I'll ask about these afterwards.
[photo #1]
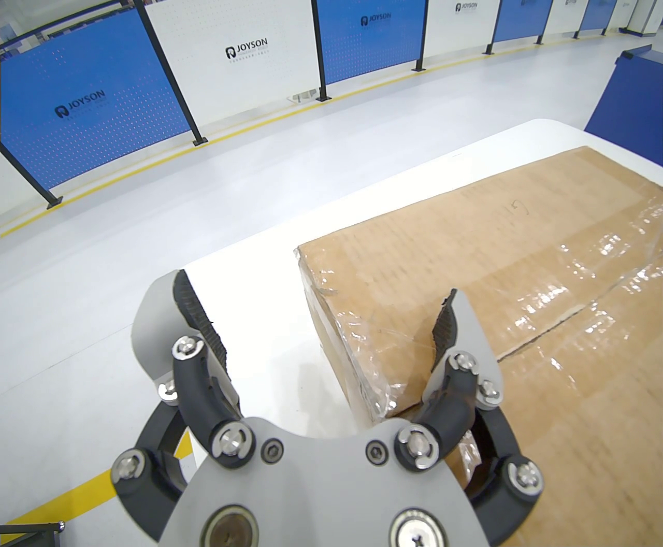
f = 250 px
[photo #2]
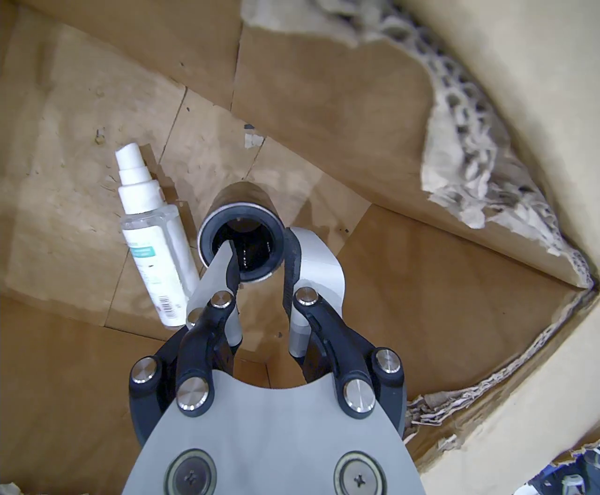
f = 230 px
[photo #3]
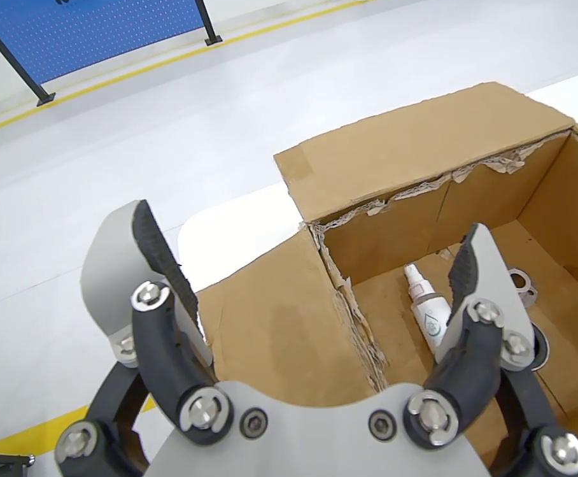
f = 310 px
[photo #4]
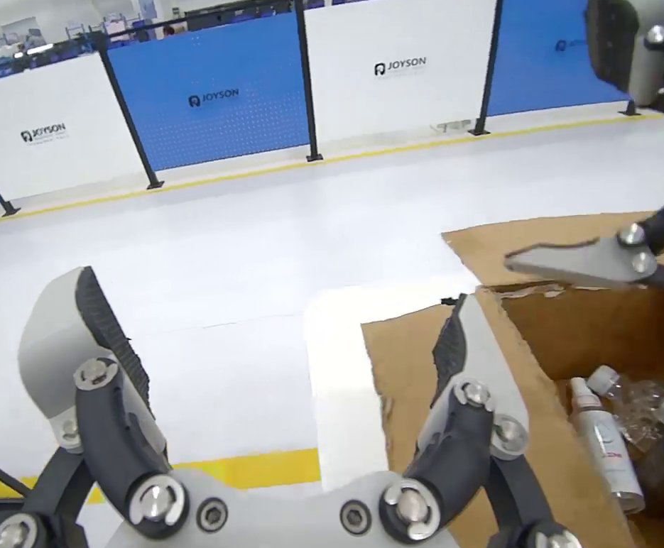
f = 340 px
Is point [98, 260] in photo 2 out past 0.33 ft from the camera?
yep
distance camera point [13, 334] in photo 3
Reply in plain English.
It's roughly 4 ft from the lens.
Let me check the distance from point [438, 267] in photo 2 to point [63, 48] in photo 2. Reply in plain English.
That's roughly 1 ft.
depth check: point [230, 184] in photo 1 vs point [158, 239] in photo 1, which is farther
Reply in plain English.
Farther: point [230, 184] in photo 1
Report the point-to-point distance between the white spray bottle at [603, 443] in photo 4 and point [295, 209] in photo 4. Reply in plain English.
approx 7 ft
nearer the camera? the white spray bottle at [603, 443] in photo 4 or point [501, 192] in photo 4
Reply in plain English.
It's the white spray bottle at [603, 443] in photo 4.
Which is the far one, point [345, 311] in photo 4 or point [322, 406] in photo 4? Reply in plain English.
Point [345, 311] in photo 4 is deeper.
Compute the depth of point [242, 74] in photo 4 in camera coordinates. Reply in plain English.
Point [242, 74] in photo 4 sits about 8 ft away.
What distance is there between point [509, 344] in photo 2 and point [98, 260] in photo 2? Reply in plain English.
They're about 1 ft apart.
